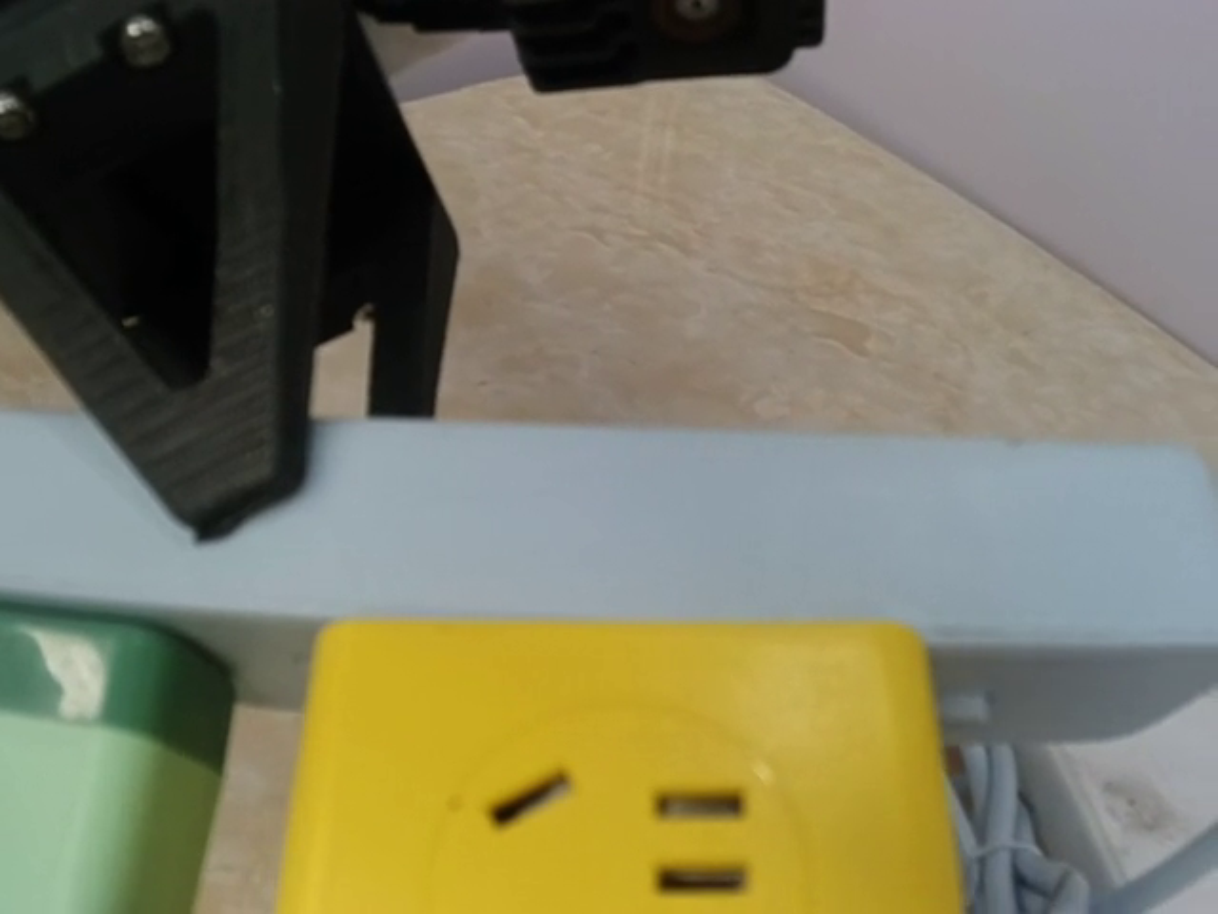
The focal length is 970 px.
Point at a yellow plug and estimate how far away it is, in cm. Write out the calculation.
Pixel: (505, 770)
Edge pixels: (299, 768), (941, 768)
Apparent span = 941 - 299 = 642 px
Physical span ≈ 5.6 cm
Distance = focal length × physical span / apparent span = 970 × 5.6 / 642 = 8.5 cm
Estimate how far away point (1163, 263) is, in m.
0.528
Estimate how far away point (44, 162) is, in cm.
12.0
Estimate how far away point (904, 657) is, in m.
0.087
